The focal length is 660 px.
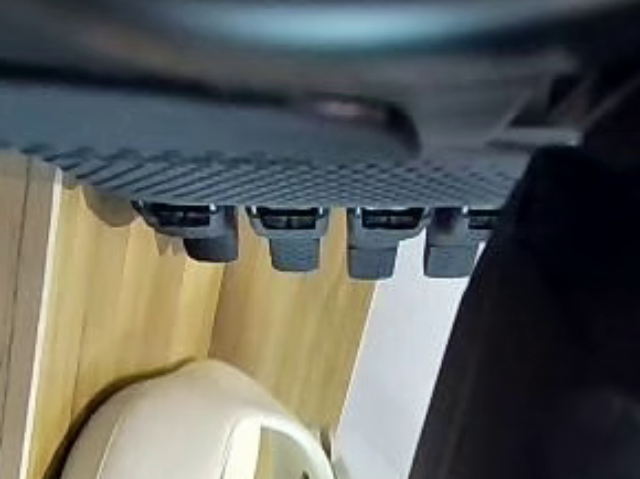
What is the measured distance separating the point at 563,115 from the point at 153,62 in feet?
0.120

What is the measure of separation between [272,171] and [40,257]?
63 mm

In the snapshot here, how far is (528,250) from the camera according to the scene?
0.060 m

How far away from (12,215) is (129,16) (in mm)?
76

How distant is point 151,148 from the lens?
0.077 metres

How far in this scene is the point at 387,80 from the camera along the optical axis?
5.9cm

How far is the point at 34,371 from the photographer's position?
129 mm

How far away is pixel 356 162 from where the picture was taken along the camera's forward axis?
7.5 cm

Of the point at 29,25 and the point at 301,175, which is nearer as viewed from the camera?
the point at 29,25

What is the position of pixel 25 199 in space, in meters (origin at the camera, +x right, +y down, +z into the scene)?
(-0.051, -0.006, 0.119)

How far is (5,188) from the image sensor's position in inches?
4.64

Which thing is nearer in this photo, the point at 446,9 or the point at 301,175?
the point at 446,9

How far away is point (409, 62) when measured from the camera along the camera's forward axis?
57 mm

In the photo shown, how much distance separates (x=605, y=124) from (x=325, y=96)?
0.082 ft

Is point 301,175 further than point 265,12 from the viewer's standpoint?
Yes

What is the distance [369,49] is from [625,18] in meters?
0.020

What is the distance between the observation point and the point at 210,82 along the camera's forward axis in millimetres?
61

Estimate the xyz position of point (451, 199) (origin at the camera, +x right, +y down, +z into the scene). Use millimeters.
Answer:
(16, -5, 83)

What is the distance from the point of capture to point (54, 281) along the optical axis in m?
0.130

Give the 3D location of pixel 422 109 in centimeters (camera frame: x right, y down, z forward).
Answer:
(0.9, -1.2, 6.3)
